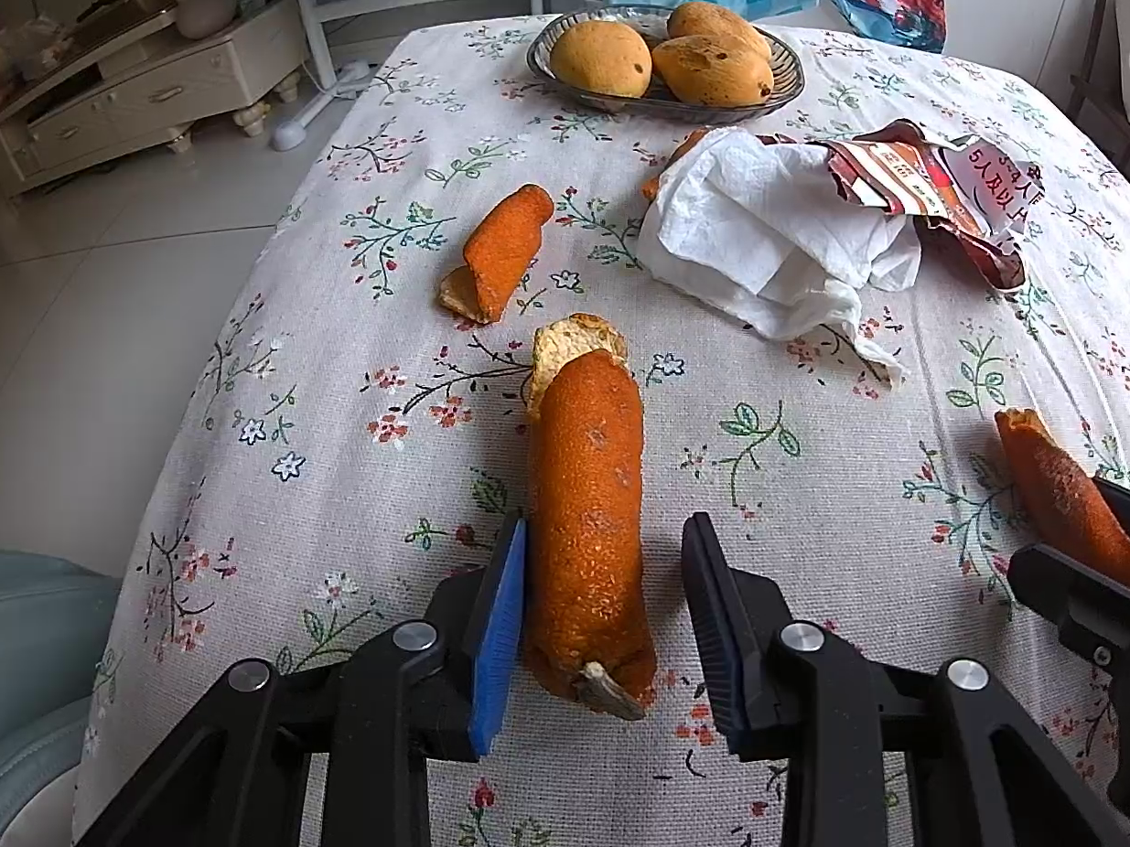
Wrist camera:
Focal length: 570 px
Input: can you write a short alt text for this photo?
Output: a gripper reaches for a curled orange peel on a flowery tablecloth, with a crumpled tissue and a dish of fruit behind it.
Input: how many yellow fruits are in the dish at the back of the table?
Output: three
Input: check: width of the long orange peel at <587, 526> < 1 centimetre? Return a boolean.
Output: false
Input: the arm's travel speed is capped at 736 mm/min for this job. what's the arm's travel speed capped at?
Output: it's capped at 736 mm/min.
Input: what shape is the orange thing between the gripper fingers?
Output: long and curled, like a tube
